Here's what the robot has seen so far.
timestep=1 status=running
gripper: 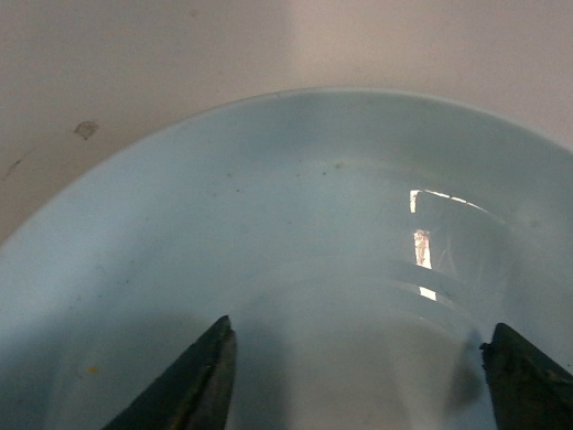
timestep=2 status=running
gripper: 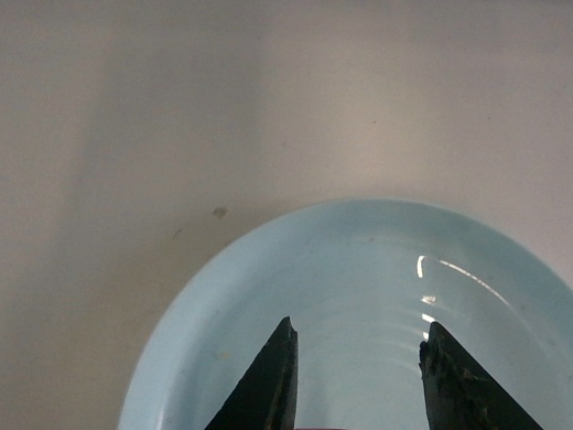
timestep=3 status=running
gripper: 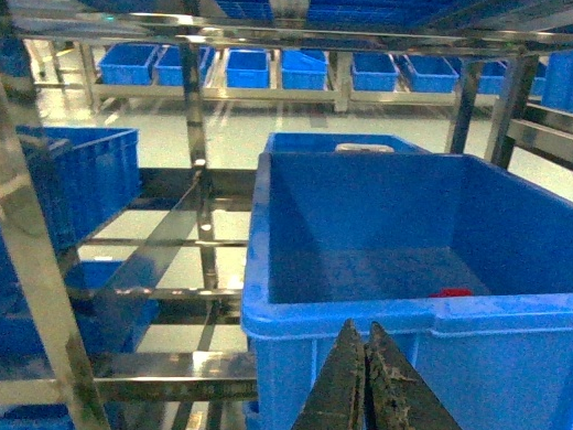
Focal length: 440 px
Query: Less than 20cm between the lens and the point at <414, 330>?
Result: No.
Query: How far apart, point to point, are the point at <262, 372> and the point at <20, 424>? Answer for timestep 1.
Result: Around 5.3cm.
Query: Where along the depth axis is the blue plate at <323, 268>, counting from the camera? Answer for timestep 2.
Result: Around 18.4cm.
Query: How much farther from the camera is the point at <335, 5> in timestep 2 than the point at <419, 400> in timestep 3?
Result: 18.1cm.
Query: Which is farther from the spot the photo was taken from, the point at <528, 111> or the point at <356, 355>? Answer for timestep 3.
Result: The point at <528, 111>.
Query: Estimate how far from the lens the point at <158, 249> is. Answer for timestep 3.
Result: Around 75.9cm.
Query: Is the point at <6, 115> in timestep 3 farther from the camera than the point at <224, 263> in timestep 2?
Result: Yes.
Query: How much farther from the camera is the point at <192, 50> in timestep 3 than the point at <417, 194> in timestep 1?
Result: 84.1cm.
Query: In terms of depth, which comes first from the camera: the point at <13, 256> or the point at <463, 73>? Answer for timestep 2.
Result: The point at <13, 256>.
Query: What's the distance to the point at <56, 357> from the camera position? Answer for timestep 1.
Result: Around 10.2cm.
